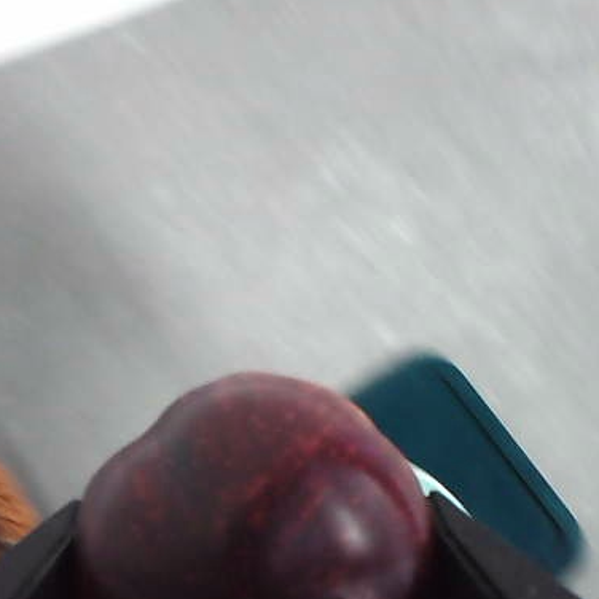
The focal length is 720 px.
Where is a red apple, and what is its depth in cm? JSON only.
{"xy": [255, 534], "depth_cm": 9.1}
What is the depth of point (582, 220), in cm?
56.5
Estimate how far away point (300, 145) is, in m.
0.56
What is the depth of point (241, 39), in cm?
59.9
